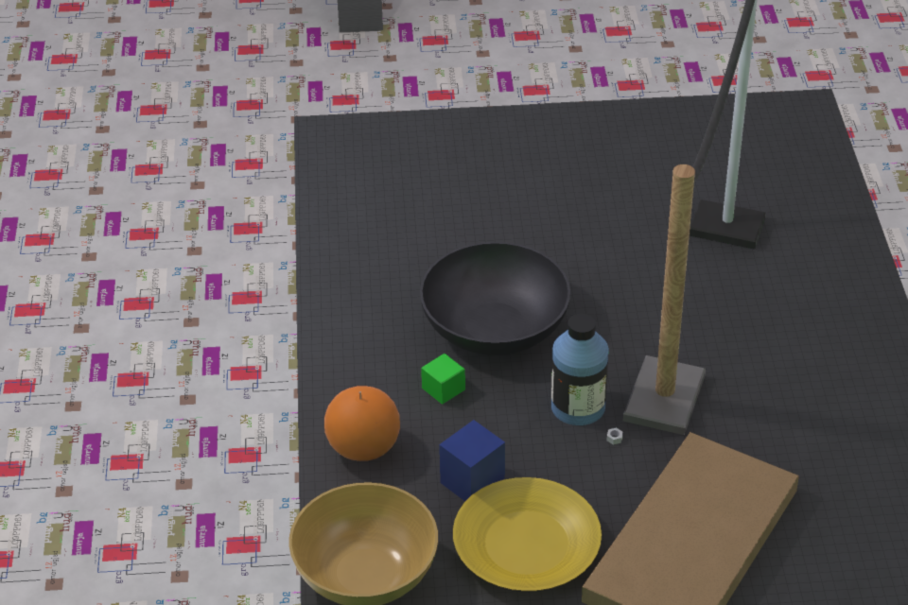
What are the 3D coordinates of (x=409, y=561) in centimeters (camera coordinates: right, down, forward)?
(-4.7, 27.1, 201.8)

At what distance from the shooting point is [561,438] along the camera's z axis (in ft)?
7.08

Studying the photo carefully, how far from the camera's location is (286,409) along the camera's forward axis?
3100 mm

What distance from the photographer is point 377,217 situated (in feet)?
8.03

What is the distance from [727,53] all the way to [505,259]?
161.5 cm

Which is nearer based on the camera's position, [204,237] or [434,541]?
[434,541]

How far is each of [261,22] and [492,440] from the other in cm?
201.7

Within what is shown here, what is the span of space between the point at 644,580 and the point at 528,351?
0.38 m

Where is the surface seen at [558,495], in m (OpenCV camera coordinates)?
(0.112, 0.207, 2.076)

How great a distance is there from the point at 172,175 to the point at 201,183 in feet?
0.20

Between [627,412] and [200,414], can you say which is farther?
[200,414]

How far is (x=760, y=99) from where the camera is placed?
262.0 cm

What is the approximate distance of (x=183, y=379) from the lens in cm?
315.4

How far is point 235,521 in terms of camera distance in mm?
2927

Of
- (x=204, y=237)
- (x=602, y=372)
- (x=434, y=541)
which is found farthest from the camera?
(x=204, y=237)

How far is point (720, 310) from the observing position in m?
2.31

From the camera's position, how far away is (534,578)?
2001 millimetres
